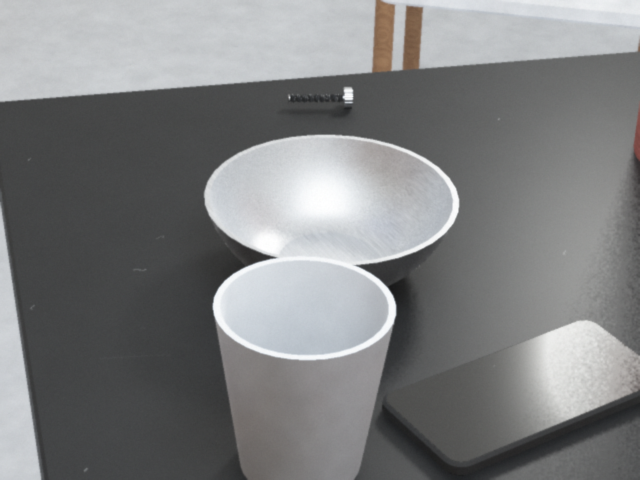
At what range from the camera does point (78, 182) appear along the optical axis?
3.627ft

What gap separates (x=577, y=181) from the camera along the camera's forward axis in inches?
44.26

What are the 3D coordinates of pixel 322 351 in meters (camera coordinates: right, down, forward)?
(0.001, 0.056, 0.884)

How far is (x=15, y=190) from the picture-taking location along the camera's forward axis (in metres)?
1.095

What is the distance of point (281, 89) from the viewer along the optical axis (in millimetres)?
1220

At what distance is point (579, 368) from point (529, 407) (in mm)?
46

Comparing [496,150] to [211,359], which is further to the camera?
[496,150]

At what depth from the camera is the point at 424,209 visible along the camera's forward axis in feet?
3.407

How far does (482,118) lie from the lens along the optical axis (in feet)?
3.913

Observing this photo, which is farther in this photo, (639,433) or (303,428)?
(639,433)

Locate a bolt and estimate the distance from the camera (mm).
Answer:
[325,98], 1194 mm

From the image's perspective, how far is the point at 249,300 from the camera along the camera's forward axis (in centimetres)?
86.2

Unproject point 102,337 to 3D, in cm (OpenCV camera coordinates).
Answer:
(-11.9, 5.3, 96.5)

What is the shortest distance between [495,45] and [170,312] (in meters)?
2.426

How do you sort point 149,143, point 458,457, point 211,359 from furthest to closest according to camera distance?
point 149,143
point 211,359
point 458,457

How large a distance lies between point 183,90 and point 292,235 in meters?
0.207

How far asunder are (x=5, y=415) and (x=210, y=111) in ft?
4.091

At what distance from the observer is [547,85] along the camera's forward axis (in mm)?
1237
